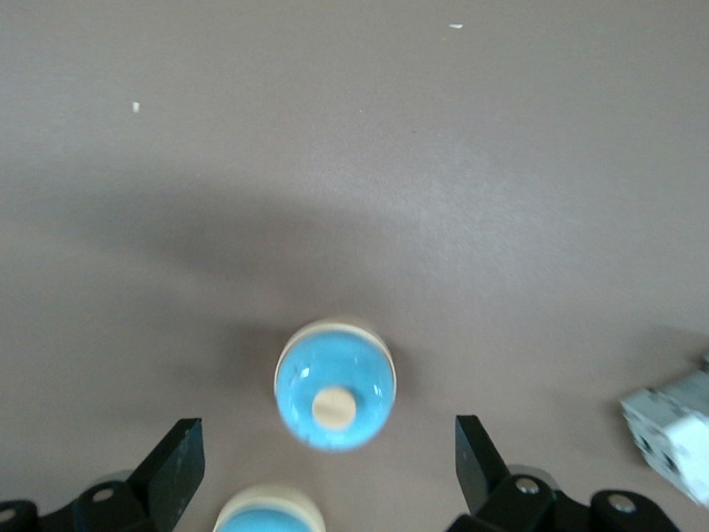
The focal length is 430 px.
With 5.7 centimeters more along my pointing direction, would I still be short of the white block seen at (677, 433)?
no
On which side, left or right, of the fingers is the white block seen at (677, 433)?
right
